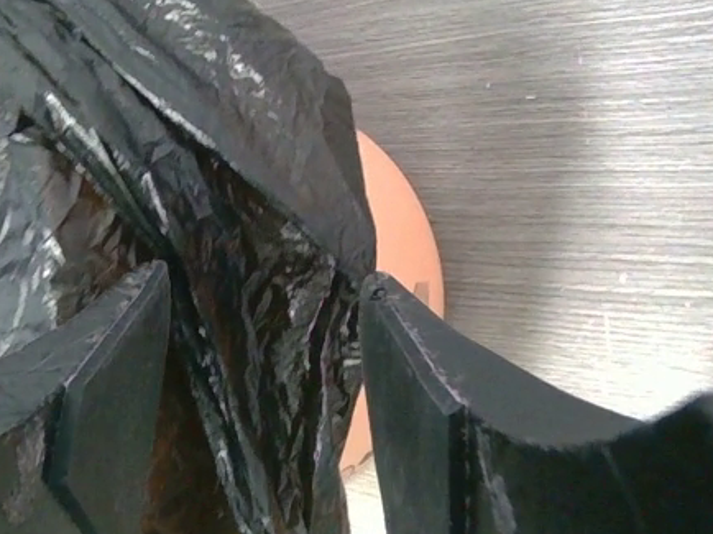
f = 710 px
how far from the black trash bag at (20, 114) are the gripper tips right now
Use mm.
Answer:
61
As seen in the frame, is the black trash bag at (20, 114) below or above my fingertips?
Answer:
above
